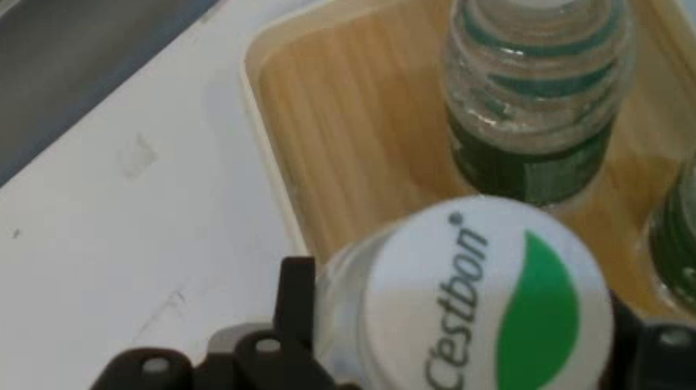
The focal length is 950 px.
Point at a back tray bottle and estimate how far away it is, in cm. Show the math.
Pixel: (539, 62)
Endpoints: (450, 25), (633, 58)
Span in pixels = sqrt((633 - 450)^2 + (58 - 25)^2) = 186 px
Actual span: about 5.5 cm
Distance = focal length * actual span / span in pixels = 950 * 5.5 / 186 = 28.1 cm
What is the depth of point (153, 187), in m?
0.463
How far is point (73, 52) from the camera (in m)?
0.688
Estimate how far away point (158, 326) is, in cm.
43.7
